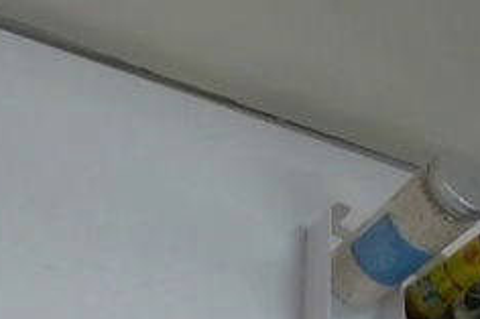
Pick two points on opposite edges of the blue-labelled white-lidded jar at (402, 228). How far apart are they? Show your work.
Real size ≈ 5.5 cm
Edges: (383, 205), (428, 260)
Apparent size = √((428 − 383)² + (260 − 205)²) = 71 px
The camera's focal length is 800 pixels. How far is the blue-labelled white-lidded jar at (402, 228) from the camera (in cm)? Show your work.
Depth = focal length × real size / apparent size = 800 × 5.5 / 71 = 62.0 cm
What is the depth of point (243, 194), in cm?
70.4
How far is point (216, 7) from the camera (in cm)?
70.0
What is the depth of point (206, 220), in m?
0.659
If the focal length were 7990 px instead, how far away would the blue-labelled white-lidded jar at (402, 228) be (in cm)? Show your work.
Depth = focal length × real size / apparent size = 7990 × 5.5 / 71 = 618.9 cm
